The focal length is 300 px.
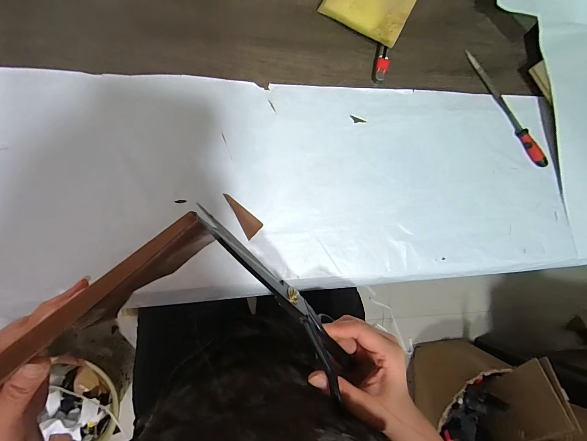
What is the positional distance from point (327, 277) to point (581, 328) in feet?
4.682

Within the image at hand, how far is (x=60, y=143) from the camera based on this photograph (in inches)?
12.86

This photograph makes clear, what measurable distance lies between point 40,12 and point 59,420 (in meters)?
0.854

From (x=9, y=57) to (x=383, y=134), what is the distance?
443 mm

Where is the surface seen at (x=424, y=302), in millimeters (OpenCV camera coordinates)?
(508, 318, 1146)

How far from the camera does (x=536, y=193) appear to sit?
42.1 centimetres

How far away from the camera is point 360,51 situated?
1.280 feet

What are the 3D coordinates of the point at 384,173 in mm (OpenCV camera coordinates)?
(120, -62, 388)

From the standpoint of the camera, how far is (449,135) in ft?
1.319

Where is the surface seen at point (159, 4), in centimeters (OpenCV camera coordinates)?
(-16.1, -25.9, 35.5)

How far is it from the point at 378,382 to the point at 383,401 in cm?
1.6

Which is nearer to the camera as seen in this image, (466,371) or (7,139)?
(7,139)

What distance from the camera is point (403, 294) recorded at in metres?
1.121

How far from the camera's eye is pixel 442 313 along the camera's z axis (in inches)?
45.08

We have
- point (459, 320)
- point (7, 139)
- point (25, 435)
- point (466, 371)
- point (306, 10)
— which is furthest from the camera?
point (459, 320)

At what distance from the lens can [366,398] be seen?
275 mm

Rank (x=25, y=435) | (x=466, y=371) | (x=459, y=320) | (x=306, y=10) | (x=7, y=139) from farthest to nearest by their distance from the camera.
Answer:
(x=459, y=320), (x=466, y=371), (x=306, y=10), (x=7, y=139), (x=25, y=435)

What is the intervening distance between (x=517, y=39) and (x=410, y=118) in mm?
204

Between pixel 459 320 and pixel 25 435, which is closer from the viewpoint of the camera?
pixel 25 435

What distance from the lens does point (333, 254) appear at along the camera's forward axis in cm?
37.0

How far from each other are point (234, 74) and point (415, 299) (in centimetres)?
105.2

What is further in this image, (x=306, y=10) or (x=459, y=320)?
(x=459, y=320)

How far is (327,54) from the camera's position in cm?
38.1
